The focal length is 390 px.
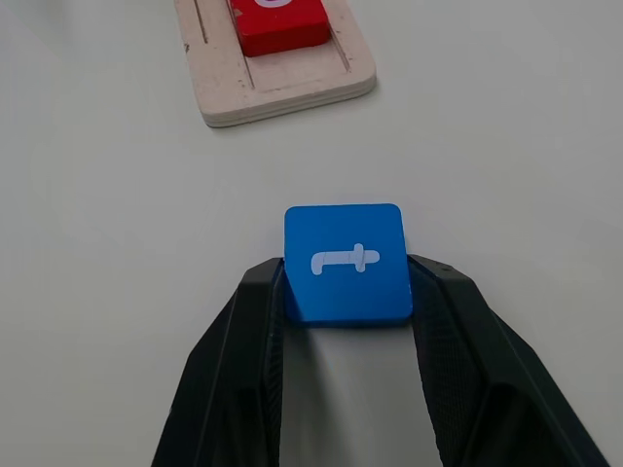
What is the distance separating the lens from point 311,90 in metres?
0.13

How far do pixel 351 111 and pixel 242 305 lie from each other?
0.09 meters

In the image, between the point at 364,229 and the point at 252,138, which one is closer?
the point at 364,229

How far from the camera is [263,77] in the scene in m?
0.14

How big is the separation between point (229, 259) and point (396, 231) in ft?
0.16

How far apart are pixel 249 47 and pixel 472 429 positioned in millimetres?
131

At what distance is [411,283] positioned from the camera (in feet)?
0.30

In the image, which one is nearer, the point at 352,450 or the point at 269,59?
the point at 352,450

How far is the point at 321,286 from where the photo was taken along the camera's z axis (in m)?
0.09

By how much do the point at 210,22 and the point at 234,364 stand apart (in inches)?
5.16

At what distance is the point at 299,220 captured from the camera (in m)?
0.10

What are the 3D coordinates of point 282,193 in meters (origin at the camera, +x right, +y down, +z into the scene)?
(-0.007, -0.013, 0.124)

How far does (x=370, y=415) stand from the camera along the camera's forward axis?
9.7cm

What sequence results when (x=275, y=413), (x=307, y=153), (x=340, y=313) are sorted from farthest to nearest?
(x=307, y=153), (x=340, y=313), (x=275, y=413)

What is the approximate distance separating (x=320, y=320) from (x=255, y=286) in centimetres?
2.0

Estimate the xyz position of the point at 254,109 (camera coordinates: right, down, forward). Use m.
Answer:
(-0.017, -0.042, 0.130)

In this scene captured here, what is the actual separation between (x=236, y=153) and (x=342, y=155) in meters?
0.04

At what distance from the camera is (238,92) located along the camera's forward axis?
0.13 metres

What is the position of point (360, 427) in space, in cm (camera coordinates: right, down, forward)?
(1.4, 4.8, 9.5)

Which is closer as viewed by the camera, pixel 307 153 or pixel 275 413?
pixel 275 413

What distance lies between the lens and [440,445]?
0.07 metres

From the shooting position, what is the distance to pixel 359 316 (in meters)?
0.09

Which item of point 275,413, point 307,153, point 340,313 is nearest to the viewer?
point 275,413
